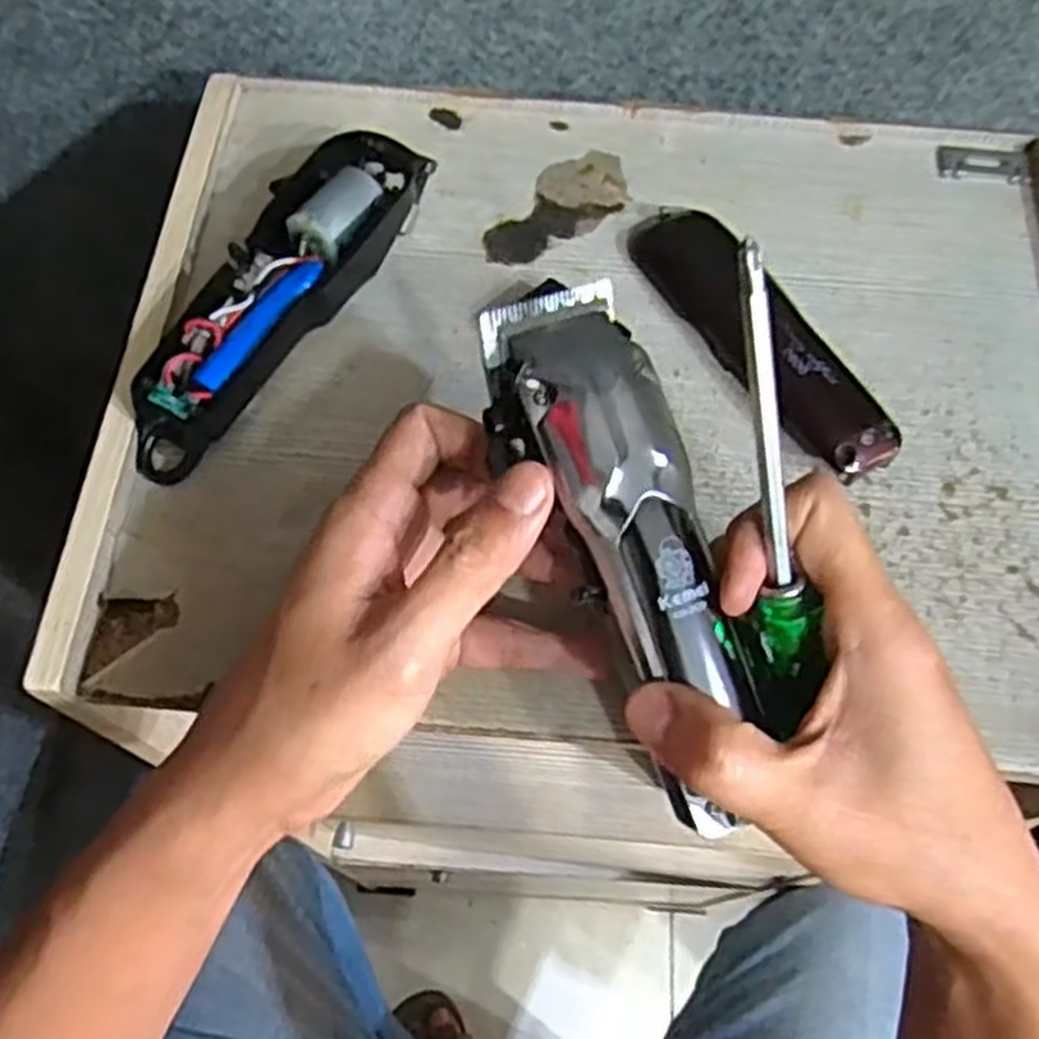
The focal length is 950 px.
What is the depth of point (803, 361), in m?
0.387
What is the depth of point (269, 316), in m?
0.372
